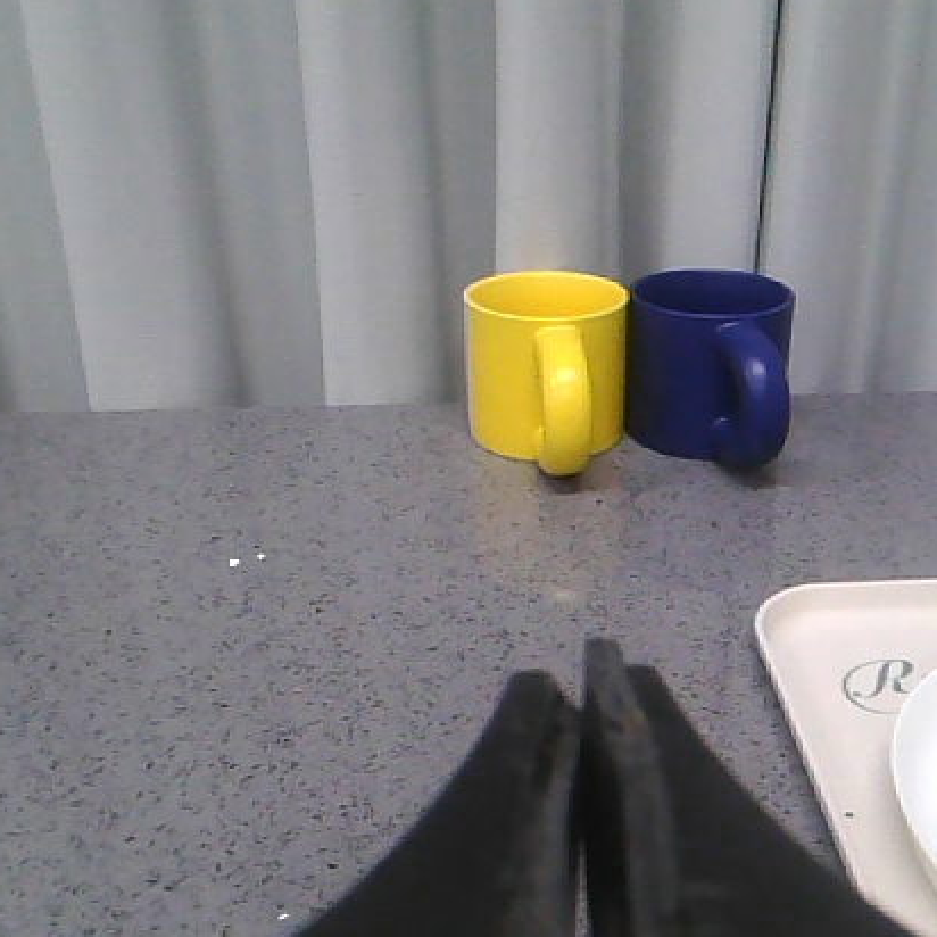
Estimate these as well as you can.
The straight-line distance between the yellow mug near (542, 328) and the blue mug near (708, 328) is 8.5cm.
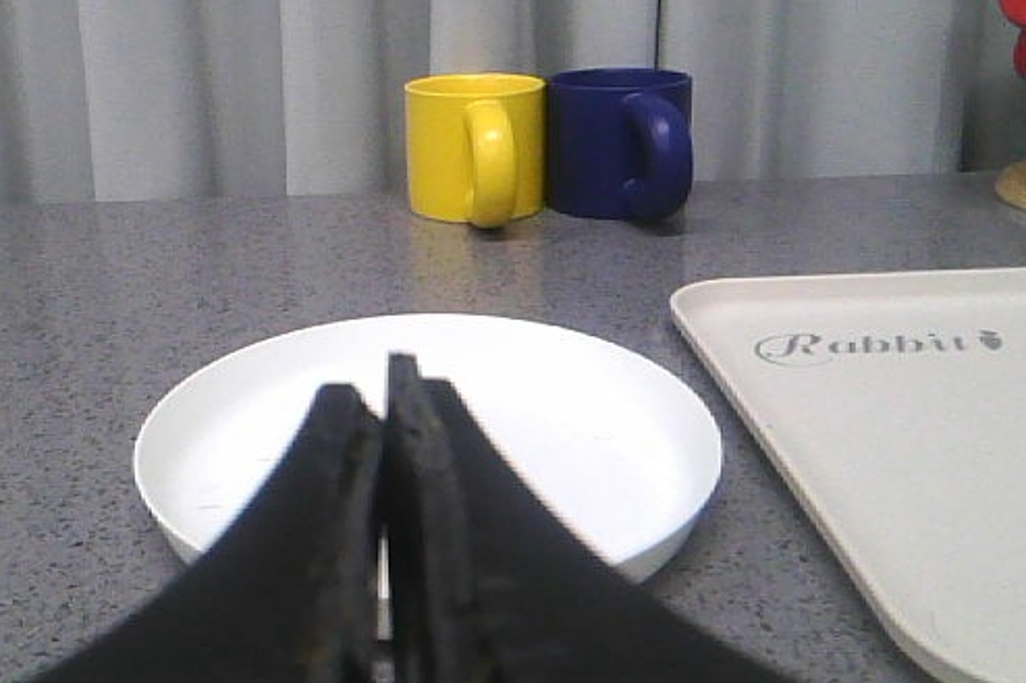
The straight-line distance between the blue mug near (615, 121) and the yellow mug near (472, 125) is 8.6cm.
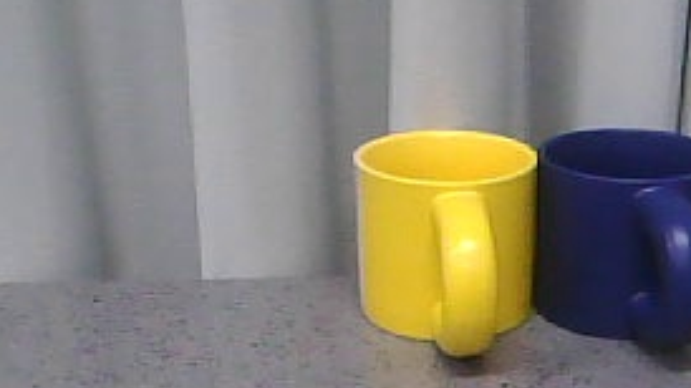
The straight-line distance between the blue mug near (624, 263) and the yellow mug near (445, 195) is 9.1cm.
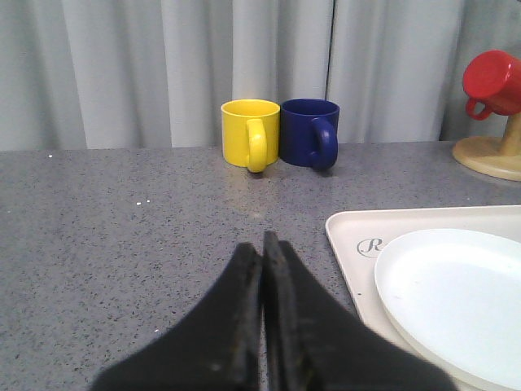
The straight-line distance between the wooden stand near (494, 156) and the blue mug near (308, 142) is 28.8cm.
